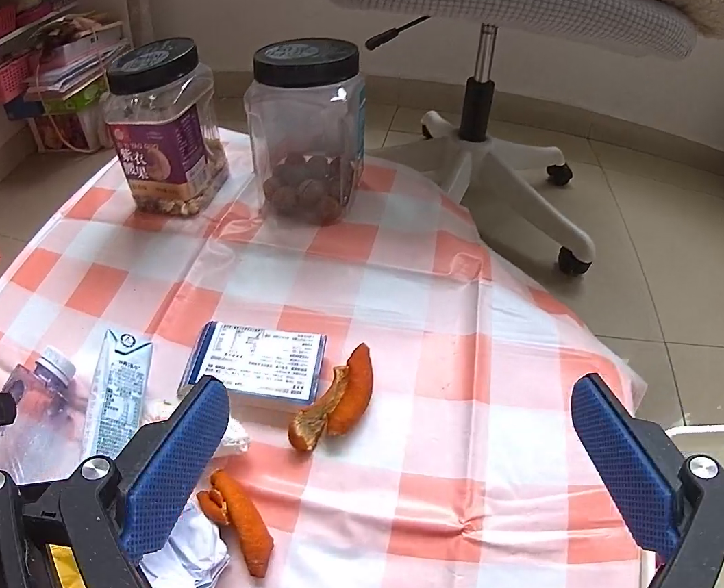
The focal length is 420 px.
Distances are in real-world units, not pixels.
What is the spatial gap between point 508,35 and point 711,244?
78.4 cm

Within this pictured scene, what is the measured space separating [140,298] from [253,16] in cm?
106.7

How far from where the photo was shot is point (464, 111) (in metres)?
0.685

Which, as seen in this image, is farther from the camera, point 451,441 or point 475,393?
point 475,393

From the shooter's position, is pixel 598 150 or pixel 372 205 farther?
pixel 598 150

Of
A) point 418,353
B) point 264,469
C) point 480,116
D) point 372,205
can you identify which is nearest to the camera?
point 264,469

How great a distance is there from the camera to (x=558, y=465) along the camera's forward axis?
0.801 ft

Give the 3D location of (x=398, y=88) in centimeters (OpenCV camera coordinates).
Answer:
(10.0, -60.1, 113.3)

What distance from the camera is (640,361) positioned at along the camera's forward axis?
590 millimetres

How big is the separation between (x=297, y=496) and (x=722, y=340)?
2.712 feet

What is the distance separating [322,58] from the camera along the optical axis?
0.303 metres

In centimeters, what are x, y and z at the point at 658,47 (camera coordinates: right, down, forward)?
(33.4, -27.9, 33.1)

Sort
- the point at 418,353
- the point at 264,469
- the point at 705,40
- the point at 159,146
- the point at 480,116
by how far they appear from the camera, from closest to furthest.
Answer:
the point at 264,469 < the point at 418,353 < the point at 159,146 < the point at 480,116 < the point at 705,40

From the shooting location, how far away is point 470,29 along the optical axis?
0.965 m

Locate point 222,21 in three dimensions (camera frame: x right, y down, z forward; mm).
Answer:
(-448, -810, 1039)

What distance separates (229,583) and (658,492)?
0.236m

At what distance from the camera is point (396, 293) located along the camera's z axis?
34.6cm

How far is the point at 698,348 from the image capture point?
595 mm

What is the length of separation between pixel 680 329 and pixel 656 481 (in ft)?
2.553

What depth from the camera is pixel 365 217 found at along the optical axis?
0.410 meters

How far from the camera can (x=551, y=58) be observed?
0.965 meters

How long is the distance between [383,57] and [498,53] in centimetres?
33.4

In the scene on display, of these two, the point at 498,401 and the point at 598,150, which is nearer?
the point at 498,401
